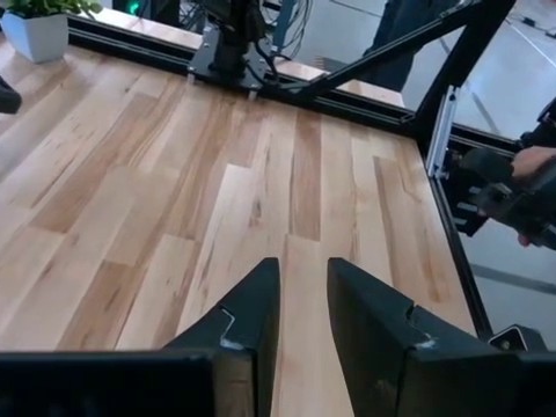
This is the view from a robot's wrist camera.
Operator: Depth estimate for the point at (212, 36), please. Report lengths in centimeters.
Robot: 71.7 centimeters.
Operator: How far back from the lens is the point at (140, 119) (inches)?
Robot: 20.9 inches.
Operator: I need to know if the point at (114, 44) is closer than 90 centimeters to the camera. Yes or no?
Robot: Yes.
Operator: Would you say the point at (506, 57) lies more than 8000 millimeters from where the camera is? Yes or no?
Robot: No.
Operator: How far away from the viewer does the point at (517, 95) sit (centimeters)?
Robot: 315.8 centimeters.
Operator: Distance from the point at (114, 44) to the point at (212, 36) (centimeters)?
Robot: 18.4 centimeters.
